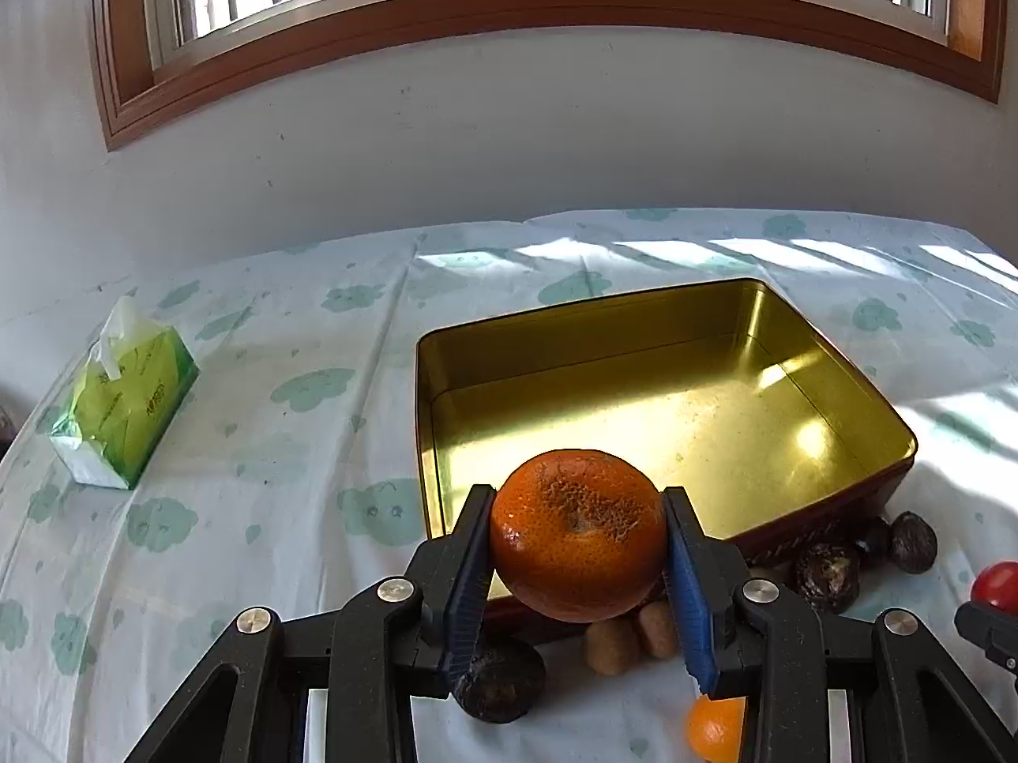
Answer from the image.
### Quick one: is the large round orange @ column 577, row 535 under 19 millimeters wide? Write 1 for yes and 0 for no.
0

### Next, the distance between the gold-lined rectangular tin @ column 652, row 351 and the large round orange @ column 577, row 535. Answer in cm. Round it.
Looks like 25 centimeters.

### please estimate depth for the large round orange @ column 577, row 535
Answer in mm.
Somewhere near 95 millimeters.

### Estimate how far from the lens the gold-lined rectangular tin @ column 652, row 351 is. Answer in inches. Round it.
Roughly 13 inches.

